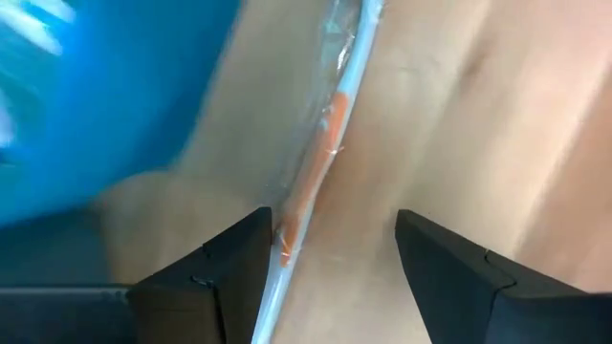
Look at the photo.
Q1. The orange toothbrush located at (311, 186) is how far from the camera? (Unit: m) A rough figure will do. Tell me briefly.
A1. The range from the camera to the orange toothbrush located at (311, 186) is 0.10 metres.

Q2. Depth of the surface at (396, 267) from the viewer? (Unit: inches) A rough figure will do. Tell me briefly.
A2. In this image, the depth of the surface at (396, 267) is roughly 4 inches.

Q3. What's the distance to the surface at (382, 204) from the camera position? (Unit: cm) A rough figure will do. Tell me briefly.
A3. Looking through the camera, the surface at (382, 204) is about 10 centimetres away.

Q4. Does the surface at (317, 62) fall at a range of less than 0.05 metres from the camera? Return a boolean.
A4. false

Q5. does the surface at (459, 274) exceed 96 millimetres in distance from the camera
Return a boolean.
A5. false

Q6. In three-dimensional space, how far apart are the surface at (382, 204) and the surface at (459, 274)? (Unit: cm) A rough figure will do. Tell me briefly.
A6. Taking depth into account, the surface at (382, 204) and the surface at (459, 274) are 4 centimetres apart.

